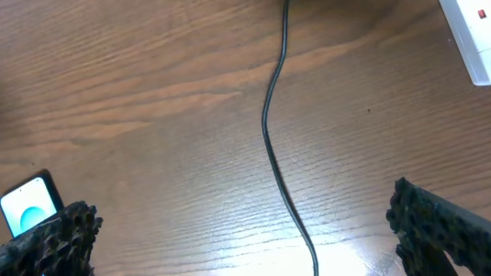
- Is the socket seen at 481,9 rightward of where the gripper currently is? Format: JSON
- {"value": true}
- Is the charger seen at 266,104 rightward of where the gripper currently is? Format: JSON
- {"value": true}
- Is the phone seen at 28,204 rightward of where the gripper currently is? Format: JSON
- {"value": false}
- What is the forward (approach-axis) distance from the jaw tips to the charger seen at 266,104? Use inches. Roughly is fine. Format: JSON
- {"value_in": 8}
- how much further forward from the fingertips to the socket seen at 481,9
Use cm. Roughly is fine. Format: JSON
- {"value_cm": 18}
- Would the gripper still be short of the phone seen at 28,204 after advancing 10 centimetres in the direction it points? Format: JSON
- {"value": true}
